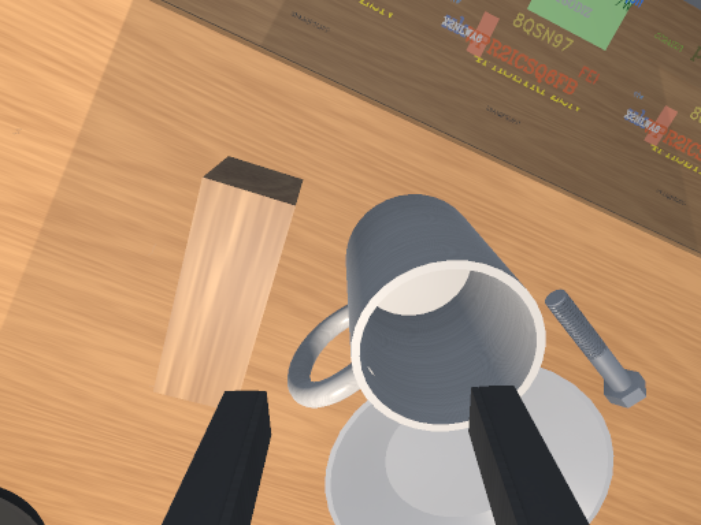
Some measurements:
Input: Determine the left-right offset of the block at (225, 279) from the fingertips. I need it in mm. Digits only. Use signs: + is right.
Output: -56
Input: How much up-down offset separates point (206, 224) from the TCP's approach line in the tool frame (mm)? Digits only. Positive means up.
Output: 15
Input: Does the TCP fall short of the block at (225, 279) after 50 mm along its heading?
Output: yes
Input: The gripper tips — how far from the plate at (445, 469) (mm)? Digits only.
Output: 212
Input: Give the fingertip-relative position of point (318, 445), gripper frame. I need it in mm. Digits only. Count right and up and forward as positive.
Output: -25, -133, 142
Input: The mug at (423, 319) on the left side of the tool?
Output: no
Input: from the fingertips, is the bolt at (615, 376) under 280 mm away
Output: yes
